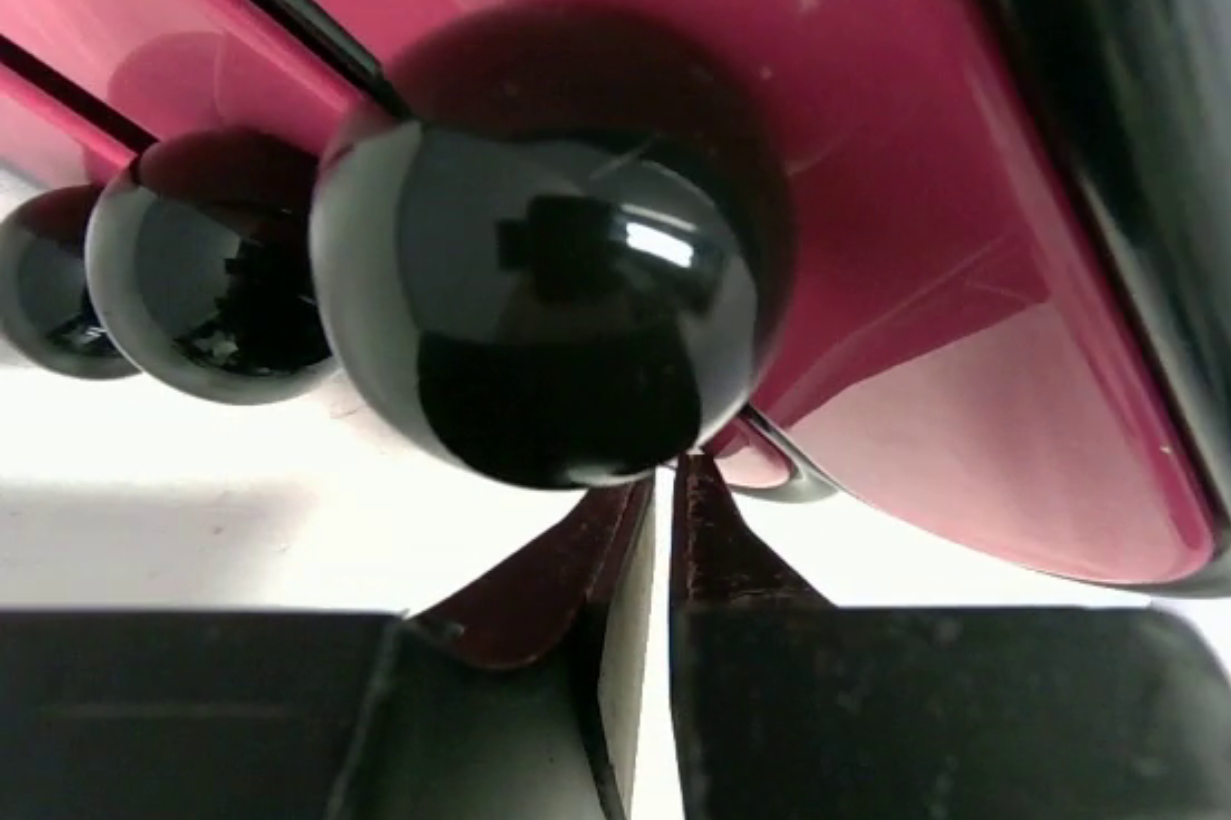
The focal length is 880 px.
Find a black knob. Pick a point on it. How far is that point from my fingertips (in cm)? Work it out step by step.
Where the fingertips would meet: pixel (665, 472), depth: about 14.9 cm
Black knob: pixel (551, 252), depth: about 5.7 cm
Forward = object depth - fingertip depth = 5.7 - 14.9 = -9.2 cm
Right of the fingertips: about -0.4 cm
Down from the fingertips: about -2.5 cm
Total distance = sqrt(forward^2 + right^2 + down^2) = sqrt((-9.2)^2 + (-0.4)^2 + (-2.5)^2) = 9.5 cm
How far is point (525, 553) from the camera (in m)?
0.10
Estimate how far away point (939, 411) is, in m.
0.10
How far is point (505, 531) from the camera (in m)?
0.24
